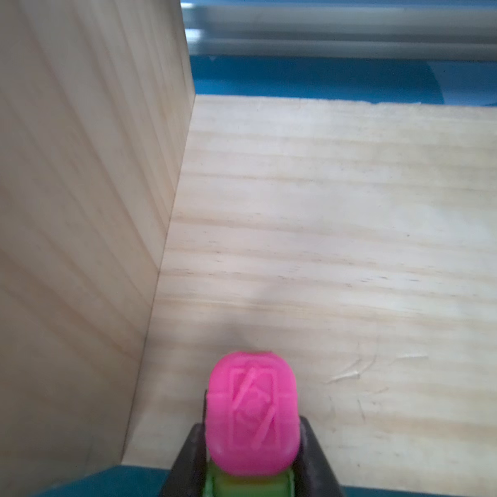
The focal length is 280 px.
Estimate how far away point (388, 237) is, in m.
0.14
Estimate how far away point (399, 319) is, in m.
0.13
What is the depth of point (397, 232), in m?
0.15
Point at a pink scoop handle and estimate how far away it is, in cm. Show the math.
Pixel: (251, 396)
Endpoints: (206, 414), (297, 414)
Size in pixels = 297 - 206 = 91 px
True size ~ 2.3 cm
Distance from the camera = focal length * true size / size in pixels = 280 * 2.3 / 91 = 7.1 cm
